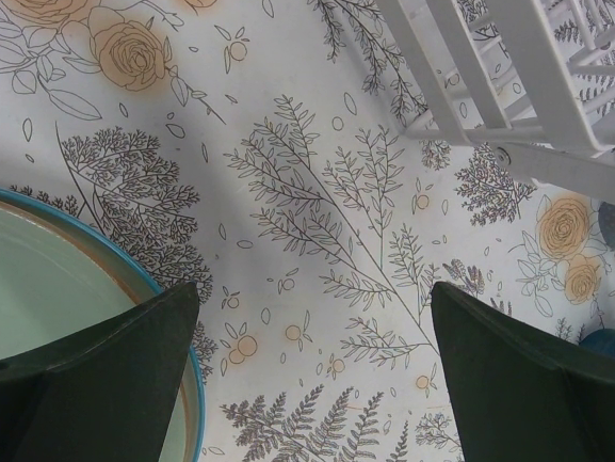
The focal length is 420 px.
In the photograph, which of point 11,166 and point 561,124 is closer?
point 561,124

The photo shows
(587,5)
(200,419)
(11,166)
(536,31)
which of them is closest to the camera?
(536,31)

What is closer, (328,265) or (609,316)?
(328,265)

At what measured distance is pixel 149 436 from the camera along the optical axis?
10.7cm

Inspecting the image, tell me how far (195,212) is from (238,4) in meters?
0.092

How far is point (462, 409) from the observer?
0.381 feet

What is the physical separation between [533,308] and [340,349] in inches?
5.02

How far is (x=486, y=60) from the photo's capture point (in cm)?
21.7

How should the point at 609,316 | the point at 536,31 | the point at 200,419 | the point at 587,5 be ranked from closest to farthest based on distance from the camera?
the point at 536,31, the point at 200,419, the point at 587,5, the point at 609,316

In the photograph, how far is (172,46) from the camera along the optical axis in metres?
0.178

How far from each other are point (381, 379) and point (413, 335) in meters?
0.031

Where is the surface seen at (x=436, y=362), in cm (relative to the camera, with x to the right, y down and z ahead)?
(7.6, 7.8, 24.4)

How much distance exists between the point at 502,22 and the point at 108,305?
16.4 cm

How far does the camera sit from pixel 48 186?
175mm

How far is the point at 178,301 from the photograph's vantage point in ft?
0.422

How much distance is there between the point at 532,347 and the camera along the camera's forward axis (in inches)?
3.38

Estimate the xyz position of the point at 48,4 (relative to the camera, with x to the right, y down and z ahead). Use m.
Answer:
(-0.100, -0.087, 0.164)

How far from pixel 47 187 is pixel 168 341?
0.101m

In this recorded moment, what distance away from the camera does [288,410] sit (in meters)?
0.224

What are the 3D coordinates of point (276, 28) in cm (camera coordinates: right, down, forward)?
(-1.4, -9.0, 18.7)

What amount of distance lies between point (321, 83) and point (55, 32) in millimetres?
110

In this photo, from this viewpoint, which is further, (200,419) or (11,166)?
(200,419)

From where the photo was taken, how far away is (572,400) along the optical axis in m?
0.066
